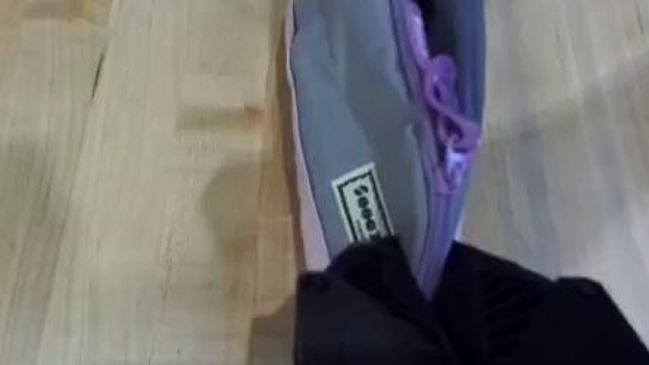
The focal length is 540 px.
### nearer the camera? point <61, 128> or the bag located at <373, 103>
bag located at <373, 103>

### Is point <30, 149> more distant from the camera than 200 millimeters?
Yes.

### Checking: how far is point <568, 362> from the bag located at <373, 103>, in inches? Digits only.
4.2

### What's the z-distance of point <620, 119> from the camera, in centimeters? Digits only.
33.8

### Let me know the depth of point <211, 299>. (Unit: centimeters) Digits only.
24.5

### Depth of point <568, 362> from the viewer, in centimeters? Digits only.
13.0

